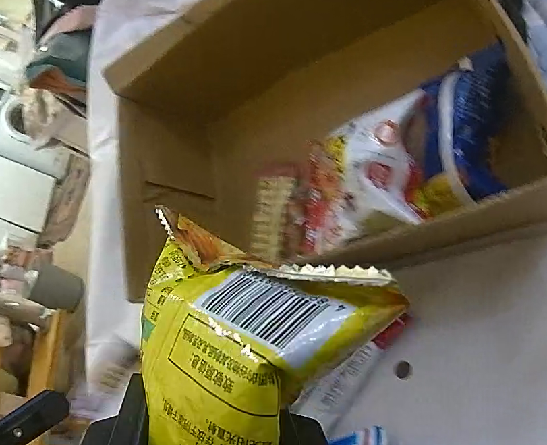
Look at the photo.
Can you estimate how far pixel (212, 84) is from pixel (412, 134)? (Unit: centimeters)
18.5 cm
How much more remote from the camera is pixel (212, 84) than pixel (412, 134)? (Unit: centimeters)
11.6 cm
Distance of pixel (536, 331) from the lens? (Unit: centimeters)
18.2 cm
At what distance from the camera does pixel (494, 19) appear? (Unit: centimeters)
16.8 cm
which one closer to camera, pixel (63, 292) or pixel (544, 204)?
pixel (544, 204)
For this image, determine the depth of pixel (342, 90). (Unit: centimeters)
31.0 cm
